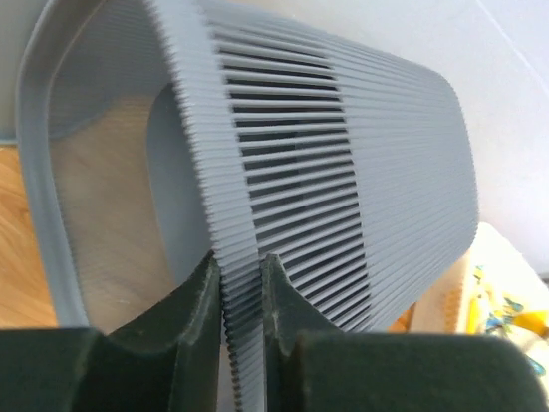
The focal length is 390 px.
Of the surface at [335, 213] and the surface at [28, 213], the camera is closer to the surface at [335, 213].
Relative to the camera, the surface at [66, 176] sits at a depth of 12 inches.
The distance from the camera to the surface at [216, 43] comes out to 5 inches.
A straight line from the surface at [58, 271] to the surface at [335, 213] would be 10 inches long.
